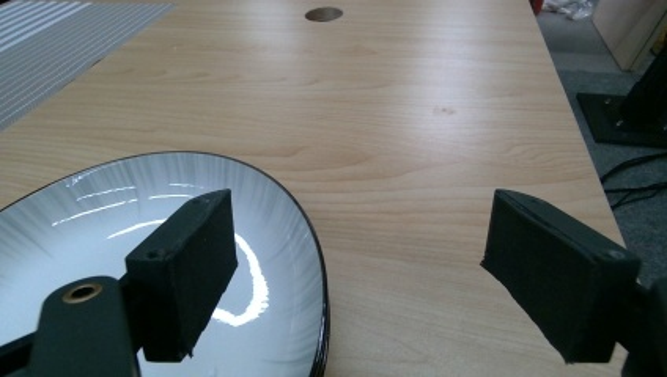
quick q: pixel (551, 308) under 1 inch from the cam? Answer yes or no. no
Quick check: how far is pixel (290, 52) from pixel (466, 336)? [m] 0.315 metres
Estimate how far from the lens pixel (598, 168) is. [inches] 40.9 inches
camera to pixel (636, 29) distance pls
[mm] 1345 millimetres
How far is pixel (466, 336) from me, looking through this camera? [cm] 16.1 centimetres
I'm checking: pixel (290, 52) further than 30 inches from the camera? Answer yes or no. no
